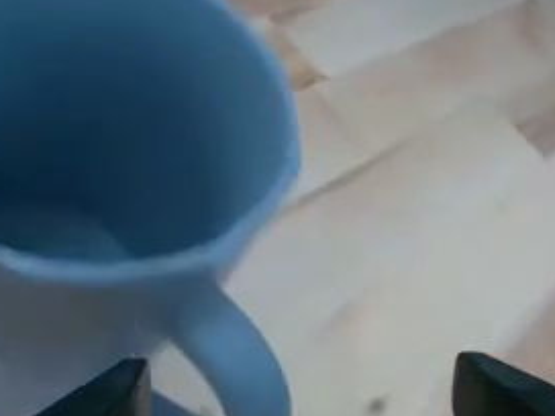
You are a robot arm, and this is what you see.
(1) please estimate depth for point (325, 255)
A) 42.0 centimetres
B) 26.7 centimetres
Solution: B
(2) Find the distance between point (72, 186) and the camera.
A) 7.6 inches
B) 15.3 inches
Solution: A
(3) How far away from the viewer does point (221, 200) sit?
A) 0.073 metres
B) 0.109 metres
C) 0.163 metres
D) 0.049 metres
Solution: C
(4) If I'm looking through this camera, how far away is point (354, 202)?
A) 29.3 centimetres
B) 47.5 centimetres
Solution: A
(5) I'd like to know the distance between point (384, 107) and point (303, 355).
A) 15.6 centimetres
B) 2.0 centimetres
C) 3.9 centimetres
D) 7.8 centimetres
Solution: A
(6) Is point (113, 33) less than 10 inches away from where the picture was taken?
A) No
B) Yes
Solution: B
